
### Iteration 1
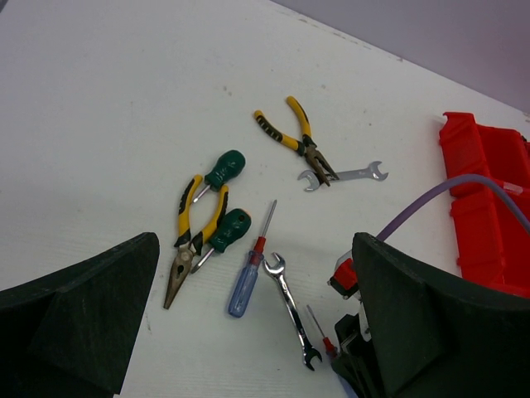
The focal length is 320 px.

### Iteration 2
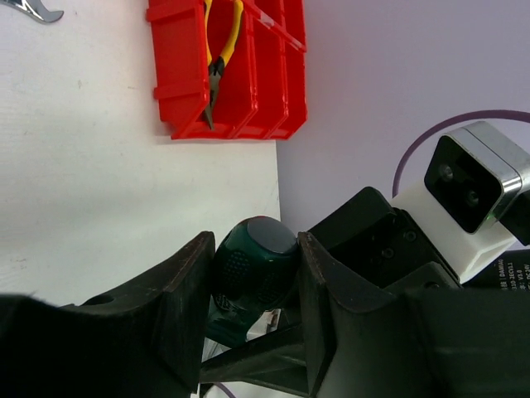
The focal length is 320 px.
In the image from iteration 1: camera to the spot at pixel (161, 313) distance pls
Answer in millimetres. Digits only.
354

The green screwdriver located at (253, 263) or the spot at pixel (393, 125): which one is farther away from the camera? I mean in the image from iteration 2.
spot at pixel (393, 125)

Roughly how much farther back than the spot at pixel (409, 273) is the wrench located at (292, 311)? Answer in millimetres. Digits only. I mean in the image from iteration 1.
312

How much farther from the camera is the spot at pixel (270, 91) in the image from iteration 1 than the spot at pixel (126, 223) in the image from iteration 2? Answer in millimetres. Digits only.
167

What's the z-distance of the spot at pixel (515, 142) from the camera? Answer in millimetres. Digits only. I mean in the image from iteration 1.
593

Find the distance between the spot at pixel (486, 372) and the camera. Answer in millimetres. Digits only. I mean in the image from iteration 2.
29

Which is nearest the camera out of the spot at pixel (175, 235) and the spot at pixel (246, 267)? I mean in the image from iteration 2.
spot at pixel (246, 267)

